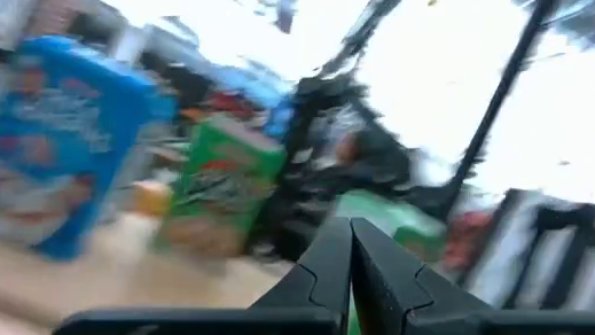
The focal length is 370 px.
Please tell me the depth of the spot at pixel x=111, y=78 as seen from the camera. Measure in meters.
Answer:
Maybe 0.234 m.
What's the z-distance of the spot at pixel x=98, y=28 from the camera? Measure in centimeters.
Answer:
It's roughly 310.2 cm from the lens.
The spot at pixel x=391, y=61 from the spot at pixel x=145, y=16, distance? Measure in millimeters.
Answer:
Roughly 2007 mm.
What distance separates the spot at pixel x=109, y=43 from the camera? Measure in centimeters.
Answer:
I'd say 310.1 cm.
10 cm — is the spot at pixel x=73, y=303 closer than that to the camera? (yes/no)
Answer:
no
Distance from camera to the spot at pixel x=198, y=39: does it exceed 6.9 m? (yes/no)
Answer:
no
